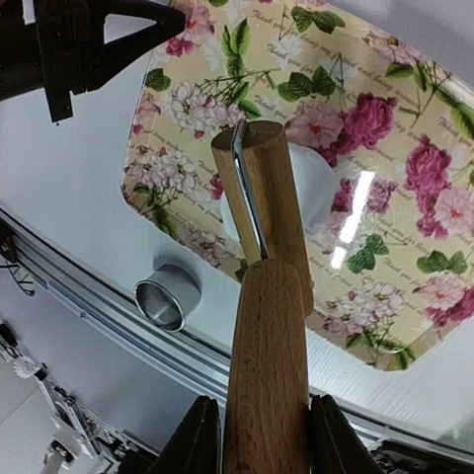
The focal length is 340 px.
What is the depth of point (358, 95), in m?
0.193
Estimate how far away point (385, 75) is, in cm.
18.2
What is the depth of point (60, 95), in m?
0.154
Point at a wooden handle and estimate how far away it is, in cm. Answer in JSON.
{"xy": [267, 409], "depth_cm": 8.0}
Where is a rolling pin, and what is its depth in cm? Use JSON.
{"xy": [267, 441], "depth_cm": 7.3}
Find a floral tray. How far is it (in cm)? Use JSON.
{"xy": [450, 195], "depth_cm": 19.8}
